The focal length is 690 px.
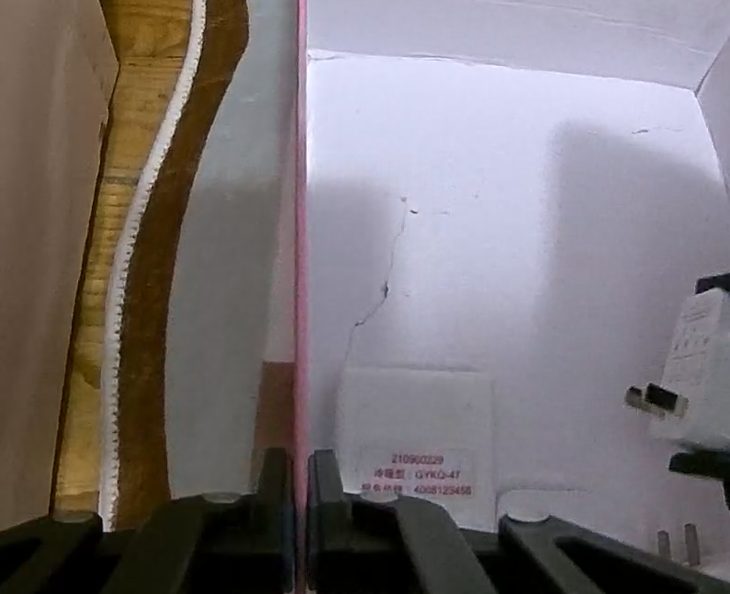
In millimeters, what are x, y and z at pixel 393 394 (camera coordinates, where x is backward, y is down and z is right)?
(-230, 32, 10)

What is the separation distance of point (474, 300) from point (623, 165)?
10.0cm

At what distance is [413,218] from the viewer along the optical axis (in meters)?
0.268

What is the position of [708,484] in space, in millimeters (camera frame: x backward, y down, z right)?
(-237, 70, 134)

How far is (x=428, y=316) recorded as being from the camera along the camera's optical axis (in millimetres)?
255

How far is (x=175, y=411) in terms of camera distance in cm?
23.7

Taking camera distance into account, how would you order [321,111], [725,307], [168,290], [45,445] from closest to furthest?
1. [725,307]
2. [45,445]
3. [168,290]
4. [321,111]

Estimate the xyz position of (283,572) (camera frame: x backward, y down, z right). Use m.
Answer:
(-0.088, 0.037, -0.010)

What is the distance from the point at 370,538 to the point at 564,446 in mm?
166

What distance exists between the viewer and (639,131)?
0.297 meters

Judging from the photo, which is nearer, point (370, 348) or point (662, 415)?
point (662, 415)

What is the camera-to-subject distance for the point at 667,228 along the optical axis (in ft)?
0.922

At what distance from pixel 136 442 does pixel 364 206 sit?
12.3 cm

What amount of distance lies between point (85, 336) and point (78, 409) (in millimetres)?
28

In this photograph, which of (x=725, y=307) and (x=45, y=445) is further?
(x=45, y=445)

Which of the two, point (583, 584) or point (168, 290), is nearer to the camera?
point (583, 584)

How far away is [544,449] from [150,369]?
146 mm

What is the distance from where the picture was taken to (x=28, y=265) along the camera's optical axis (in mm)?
205

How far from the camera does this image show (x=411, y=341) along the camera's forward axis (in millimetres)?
250

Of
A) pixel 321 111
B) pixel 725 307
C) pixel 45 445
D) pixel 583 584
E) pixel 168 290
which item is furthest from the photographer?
pixel 321 111

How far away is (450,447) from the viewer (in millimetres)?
223

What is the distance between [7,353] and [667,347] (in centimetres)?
24.3

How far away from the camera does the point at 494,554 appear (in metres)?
0.086
